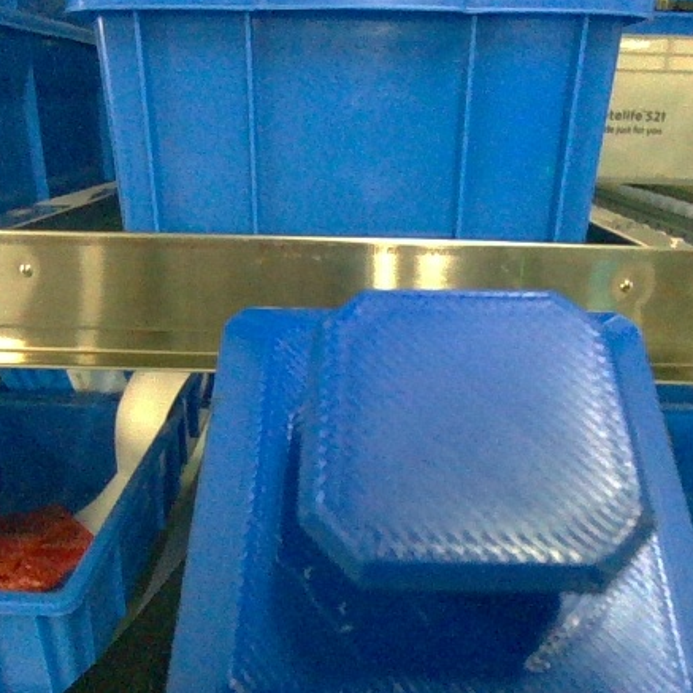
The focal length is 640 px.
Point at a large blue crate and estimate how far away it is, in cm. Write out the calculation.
Location: (381, 111)
Endpoints: (109, 104), (605, 116)
Apparent span = sqrt((605 - 109)**2 + (116 - 104)**2) = 496 px
Real span ~ 31.3 cm
Depth = focal length * real span / apparent span = 640 * 31.3 / 496 = 40.4 cm
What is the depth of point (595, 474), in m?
0.062
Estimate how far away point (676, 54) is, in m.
1.003
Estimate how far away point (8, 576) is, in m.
0.865
